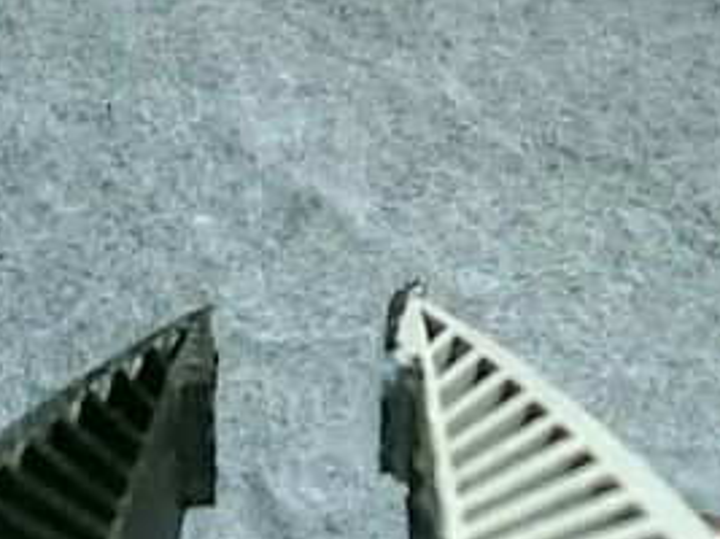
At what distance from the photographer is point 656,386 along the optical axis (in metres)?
0.222

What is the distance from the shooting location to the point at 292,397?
0.214m

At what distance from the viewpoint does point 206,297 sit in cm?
21.9

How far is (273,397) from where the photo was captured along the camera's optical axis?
0.702ft

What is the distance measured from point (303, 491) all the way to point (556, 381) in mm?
49

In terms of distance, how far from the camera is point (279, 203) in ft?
0.744

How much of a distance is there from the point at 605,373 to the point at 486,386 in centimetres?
11.1

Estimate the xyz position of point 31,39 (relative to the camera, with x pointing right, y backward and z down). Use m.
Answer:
(-0.065, -0.234, -0.045)

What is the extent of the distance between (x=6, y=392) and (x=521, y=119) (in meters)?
0.109

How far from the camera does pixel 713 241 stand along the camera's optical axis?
23.3 centimetres

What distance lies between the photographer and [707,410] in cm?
22.2

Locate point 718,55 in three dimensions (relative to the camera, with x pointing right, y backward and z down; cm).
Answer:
(7.2, -24.8, -4.3)

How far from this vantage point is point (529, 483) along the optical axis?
0.343 feet

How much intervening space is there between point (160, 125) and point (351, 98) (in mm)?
38

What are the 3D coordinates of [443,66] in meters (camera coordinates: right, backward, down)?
(0.017, -0.241, -0.041)

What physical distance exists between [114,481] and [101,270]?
0.113 meters

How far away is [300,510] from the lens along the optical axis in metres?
0.208

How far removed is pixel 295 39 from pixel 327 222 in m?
0.040
